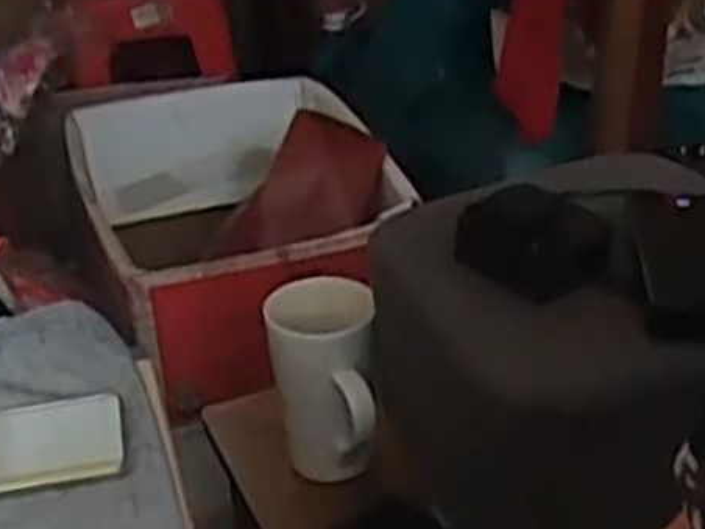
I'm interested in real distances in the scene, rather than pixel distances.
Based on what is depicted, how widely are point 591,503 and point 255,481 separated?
285mm

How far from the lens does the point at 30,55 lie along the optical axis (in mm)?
1452

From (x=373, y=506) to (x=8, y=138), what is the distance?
27.08 inches

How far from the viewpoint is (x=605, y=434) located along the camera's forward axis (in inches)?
28.56

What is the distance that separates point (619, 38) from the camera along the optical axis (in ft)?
3.68

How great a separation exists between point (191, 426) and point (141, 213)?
0.49 m

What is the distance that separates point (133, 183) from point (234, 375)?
1.817 ft

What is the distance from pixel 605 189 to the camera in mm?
828

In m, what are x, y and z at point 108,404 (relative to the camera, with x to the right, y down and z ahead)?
(-0.146, 0.084, 0.686)

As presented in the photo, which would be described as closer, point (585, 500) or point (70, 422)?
point (70, 422)

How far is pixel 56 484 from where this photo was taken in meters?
0.63

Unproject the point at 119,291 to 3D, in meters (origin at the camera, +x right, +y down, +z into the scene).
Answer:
(-0.252, 0.029, 1.249)

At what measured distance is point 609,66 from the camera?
1131mm

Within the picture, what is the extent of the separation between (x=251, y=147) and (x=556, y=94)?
505mm

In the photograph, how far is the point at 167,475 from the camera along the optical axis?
63.2 centimetres

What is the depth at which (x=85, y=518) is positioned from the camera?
0.60m

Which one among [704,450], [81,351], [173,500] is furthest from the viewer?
[81,351]

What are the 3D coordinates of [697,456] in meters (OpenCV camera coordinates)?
(0.109, 0.061, 0.360)

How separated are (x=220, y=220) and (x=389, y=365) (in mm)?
952

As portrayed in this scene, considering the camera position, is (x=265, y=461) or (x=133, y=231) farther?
(x=133, y=231)

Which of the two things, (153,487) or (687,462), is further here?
(153,487)

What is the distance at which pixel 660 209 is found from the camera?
79.7 cm

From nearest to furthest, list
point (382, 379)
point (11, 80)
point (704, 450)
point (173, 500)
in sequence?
point (704, 450)
point (173, 500)
point (382, 379)
point (11, 80)
